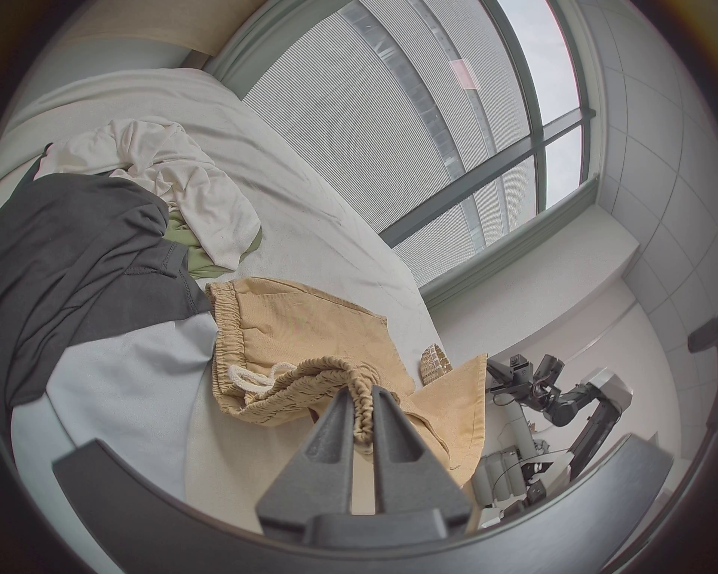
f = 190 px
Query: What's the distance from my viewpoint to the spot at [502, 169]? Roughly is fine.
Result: About 43 in
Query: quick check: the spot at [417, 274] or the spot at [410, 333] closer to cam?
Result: The spot at [410, 333]
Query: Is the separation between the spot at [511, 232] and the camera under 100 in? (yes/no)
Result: Yes
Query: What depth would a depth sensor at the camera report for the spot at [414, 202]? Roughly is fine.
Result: About 55 in
